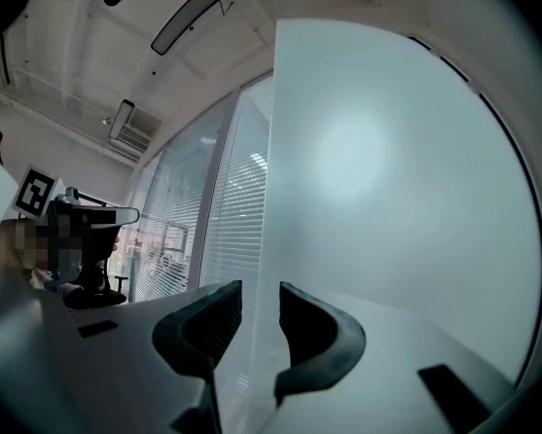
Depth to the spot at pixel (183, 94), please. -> about 1910mm
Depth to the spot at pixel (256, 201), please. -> about 560mm
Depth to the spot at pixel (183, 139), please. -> about 1176mm
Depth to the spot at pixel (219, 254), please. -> about 584mm
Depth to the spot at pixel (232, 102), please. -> about 888mm
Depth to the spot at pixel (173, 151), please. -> about 1226mm
